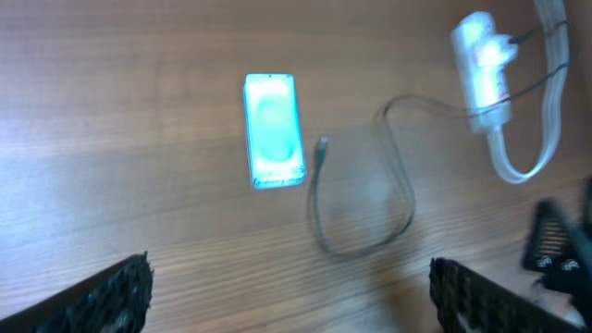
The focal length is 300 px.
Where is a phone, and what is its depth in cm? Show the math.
Location: (274, 135)
Edge pixels: (267, 74), (279, 186)
Apparent size = √((279 - 267)² + (186 - 74)²) = 113 px
Actual size ≈ 15.6 cm
Distance from the camera = focal length · actual size / apparent size = 300 · 15.6 / 113 = 41.4 cm
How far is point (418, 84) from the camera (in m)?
0.515
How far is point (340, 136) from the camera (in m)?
0.447
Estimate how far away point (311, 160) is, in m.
0.425
